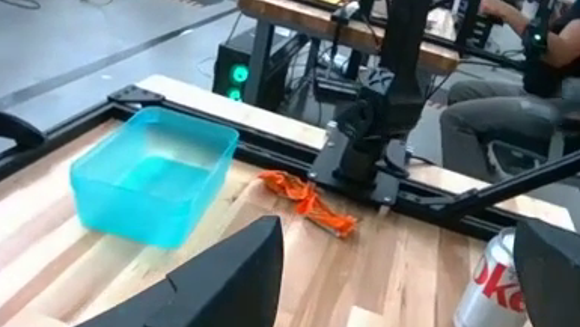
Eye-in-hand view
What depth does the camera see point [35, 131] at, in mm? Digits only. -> 619
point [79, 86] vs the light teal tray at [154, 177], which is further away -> point [79, 86]
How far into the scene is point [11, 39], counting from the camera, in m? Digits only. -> 3.208
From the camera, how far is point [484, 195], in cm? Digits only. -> 64.1
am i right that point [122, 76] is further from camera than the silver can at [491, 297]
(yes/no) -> Yes.
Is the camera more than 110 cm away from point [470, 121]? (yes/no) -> Yes.
